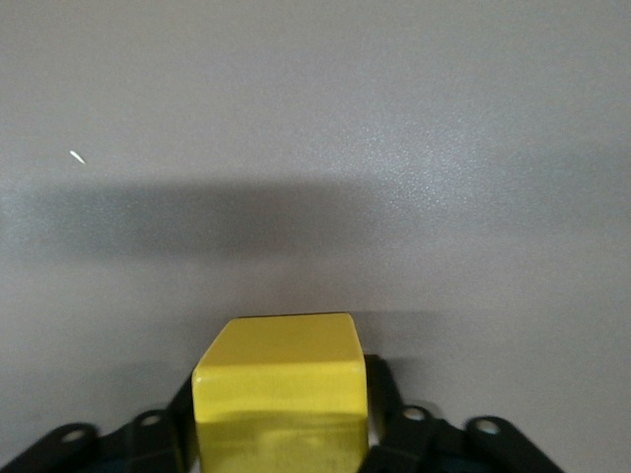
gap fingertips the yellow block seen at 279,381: 0.058 m
